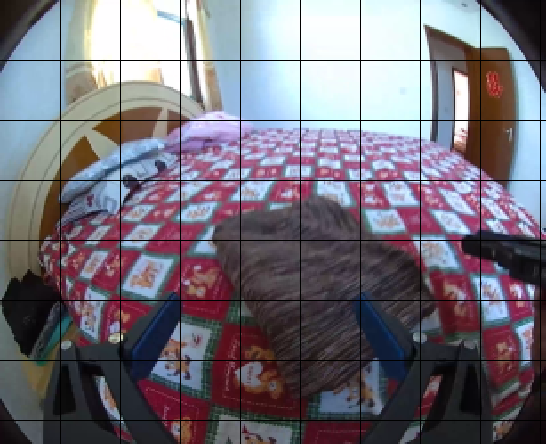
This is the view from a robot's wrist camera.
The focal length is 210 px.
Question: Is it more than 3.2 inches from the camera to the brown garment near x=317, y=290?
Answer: yes

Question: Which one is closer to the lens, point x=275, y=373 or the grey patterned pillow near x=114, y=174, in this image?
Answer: point x=275, y=373

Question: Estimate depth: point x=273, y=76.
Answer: roughly 73.0 inches

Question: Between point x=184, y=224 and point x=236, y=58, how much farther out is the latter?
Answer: roughly 54.3 inches

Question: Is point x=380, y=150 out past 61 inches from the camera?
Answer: no

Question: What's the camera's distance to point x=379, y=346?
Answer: roughly 2.9 inches

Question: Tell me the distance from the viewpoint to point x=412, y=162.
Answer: roughly 24.8 inches

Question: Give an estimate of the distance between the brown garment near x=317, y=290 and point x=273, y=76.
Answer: roughly 96.1 inches

